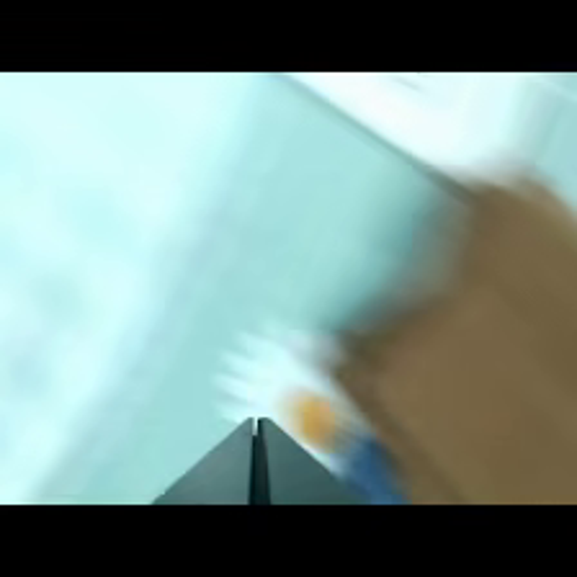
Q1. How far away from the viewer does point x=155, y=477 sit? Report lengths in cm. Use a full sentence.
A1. From the lens, point x=155, y=477 is about 48.3 centimeters away.

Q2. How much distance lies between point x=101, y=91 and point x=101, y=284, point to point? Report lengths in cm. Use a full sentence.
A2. A string stretched from point x=101, y=91 to point x=101, y=284 would measure 15.2 centimeters.

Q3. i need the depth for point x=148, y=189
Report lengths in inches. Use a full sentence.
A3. Point x=148, y=189 has a depth from the camera of 17.9 inches.

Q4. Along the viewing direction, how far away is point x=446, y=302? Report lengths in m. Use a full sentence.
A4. Point x=446, y=302 has a depth from the camera of 0.391 meters.

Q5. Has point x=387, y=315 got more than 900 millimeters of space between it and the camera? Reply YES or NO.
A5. NO

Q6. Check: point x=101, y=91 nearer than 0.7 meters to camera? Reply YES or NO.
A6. YES

